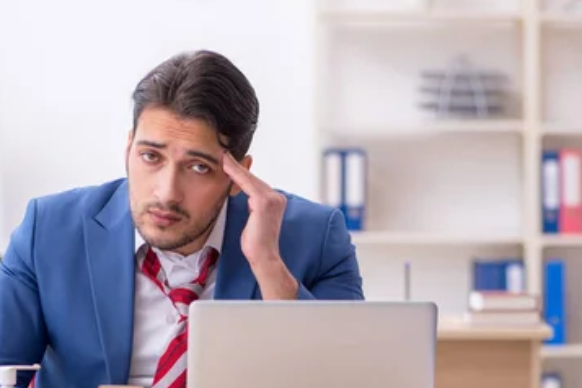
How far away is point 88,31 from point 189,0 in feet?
1.46

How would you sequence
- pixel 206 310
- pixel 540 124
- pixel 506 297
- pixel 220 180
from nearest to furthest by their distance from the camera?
pixel 206 310, pixel 220 180, pixel 506 297, pixel 540 124

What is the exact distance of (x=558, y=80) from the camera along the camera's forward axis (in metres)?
5.83

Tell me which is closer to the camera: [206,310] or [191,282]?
[206,310]

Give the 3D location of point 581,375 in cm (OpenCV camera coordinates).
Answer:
(123, 77, 585)

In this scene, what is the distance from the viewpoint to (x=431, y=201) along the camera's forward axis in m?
5.86

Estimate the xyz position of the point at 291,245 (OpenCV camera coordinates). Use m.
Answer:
(0.00, 0.09, 2.56)

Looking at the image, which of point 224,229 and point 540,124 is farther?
point 540,124

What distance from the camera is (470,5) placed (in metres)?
5.85

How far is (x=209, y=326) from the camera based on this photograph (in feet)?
6.23

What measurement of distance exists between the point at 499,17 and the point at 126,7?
156 centimetres

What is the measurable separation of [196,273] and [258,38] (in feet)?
11.3

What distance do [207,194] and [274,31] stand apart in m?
3.54

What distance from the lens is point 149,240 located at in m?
2.36

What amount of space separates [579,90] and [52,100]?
222 centimetres

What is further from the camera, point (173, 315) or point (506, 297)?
point (506, 297)

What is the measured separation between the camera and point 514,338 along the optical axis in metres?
4.42

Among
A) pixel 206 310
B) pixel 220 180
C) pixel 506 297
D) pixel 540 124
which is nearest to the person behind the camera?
pixel 206 310

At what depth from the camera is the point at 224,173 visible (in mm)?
2417

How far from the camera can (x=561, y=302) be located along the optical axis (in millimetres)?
5594

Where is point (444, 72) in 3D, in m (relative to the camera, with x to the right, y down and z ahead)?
(0.64, -0.51, 5.80)

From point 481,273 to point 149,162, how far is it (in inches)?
136

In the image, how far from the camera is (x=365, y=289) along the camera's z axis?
590 centimetres
